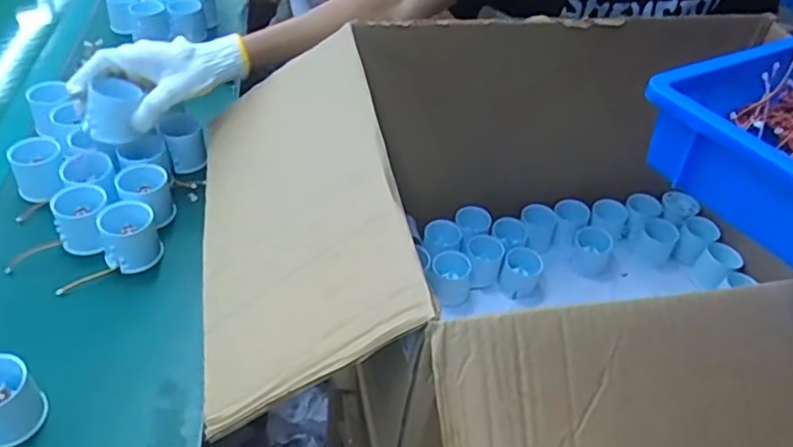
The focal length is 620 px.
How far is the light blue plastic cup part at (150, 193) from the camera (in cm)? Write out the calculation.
Edges: (157, 165), (157, 227)
Physical size: about 6.7 cm
Size in pixels = 227 - 165 = 62 px
Depth = focal length * physical size / size in pixels = 620 * 6.7 / 62 = 67.0 cm
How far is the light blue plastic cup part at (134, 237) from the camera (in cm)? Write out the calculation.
Edges: (118, 201), (140, 272)
Physical size: about 7.4 cm
Size in pixels = sqrt((140 - 118)^2 + (272 - 201)^2) = 74 px
Depth = focal length * physical size / size in pixels = 620 * 7.4 / 74 = 62.0 cm
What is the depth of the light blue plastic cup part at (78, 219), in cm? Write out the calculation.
Edges: (79, 183), (79, 255)
Physical size: about 7.4 cm
Size in pixels = 255 - 183 = 72 px
Depth = focal length * physical size / size in pixels = 620 * 7.4 / 72 = 63.7 cm
